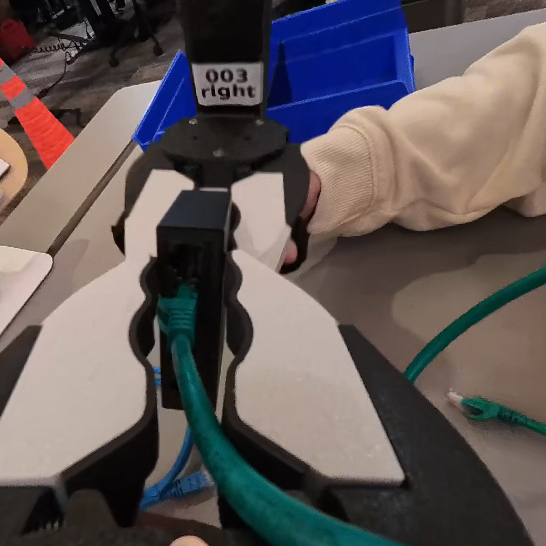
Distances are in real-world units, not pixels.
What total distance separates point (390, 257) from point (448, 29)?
397 mm

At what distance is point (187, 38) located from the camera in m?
0.204

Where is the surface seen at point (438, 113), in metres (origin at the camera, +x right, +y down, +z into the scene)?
(0.116, -0.115, 0.325)

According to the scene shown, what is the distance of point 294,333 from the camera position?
9.4 cm

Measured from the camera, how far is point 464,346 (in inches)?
12.59

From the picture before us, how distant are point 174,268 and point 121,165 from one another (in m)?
0.554

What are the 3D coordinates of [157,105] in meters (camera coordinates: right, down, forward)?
(-0.148, -0.211, 0.488)

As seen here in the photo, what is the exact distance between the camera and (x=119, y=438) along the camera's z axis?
0.063 metres

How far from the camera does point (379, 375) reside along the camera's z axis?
86mm

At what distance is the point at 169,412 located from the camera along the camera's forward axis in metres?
0.326

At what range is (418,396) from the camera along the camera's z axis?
0.269 feet

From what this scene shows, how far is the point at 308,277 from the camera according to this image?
390 mm

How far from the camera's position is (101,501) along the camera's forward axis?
0.053 metres

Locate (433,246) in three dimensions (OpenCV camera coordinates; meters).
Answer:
(0.134, -0.022, 0.382)
